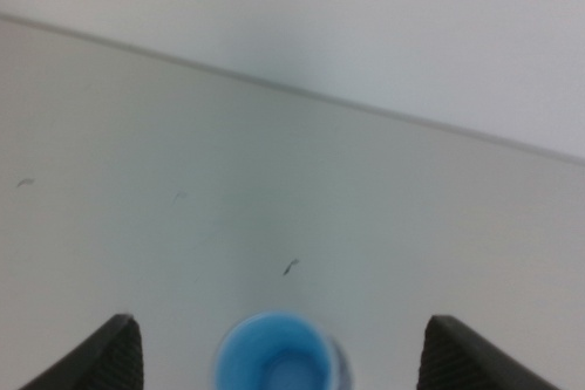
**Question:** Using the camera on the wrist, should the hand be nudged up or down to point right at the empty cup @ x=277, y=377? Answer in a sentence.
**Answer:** As shown by the wrist cam, the gripper reaches the empty cup @ x=277, y=377 in aim by moving down.

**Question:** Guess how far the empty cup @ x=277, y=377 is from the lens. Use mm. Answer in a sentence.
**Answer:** From the viewpoint of this photo, the empty cup @ x=277, y=377 is 355 millimeters away.

